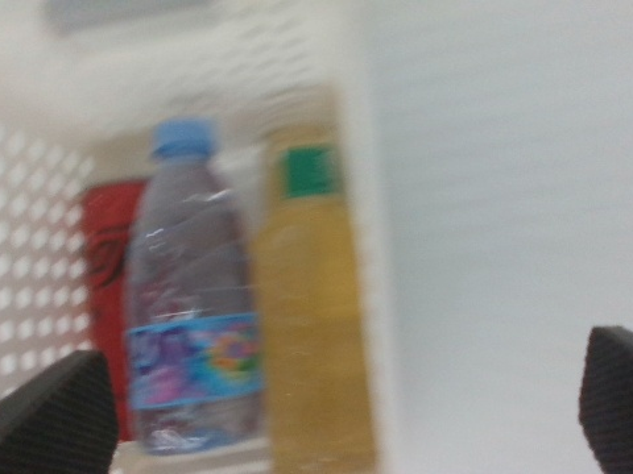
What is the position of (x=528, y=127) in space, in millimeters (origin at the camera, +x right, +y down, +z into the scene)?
(135, -70, 379)

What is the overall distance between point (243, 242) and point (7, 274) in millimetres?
114

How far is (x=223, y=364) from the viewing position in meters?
0.29

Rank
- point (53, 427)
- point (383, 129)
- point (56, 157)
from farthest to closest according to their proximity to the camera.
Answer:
point (383, 129) → point (56, 157) → point (53, 427)

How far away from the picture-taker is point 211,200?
302 mm

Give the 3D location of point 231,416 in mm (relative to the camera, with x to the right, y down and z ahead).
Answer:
(-41, 86, 287)

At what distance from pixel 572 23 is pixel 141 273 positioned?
0.30 metres

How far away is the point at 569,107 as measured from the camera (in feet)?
1.24

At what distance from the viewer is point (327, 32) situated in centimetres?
28.2

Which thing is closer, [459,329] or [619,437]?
[619,437]

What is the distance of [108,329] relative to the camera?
0.35 metres

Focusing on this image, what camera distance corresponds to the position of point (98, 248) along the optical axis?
0.35 meters

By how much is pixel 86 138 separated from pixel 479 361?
28.2 cm

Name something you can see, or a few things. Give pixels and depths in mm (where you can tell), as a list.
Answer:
- orange juice bottle (310, 316): 278 mm
- dustbin (7, 225): 297 mm
- red can (108, 263): 352 mm
- clear blue-capped water bottle (191, 303)

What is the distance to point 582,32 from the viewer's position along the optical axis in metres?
0.38

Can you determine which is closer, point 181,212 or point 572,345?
point 181,212

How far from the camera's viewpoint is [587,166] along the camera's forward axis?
0.37 m

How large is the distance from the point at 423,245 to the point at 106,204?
0.20m
